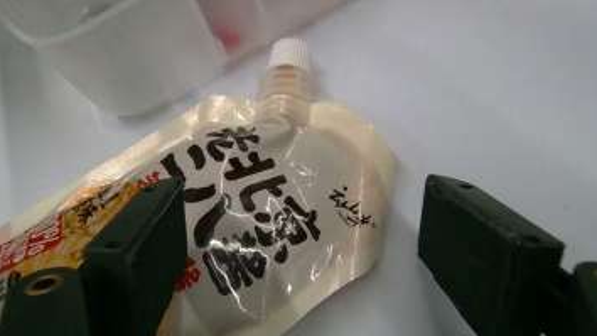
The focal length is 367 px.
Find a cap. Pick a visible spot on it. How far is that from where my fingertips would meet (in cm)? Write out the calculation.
Where the fingertips would meet: at (301, 202), depth ≈ 11.2 cm
Cap: at (287, 58), depth ≈ 13.9 cm
Ahead = object depth - fingertip depth = 13.9 - 11.2 = 2.7 cm
Right of the fingertips ≈ -0.3 cm
Down from the fingertips ≈ -5.3 cm
Total distance = √(ahead² + right² + down²) = √(2.7² + (-0.3)² + (-5.3)²) = 6.0 cm
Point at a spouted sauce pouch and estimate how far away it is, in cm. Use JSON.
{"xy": [253, 225], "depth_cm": 10.7}
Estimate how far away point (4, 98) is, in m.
0.206
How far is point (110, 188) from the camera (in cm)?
12.8
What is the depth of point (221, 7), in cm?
14.2
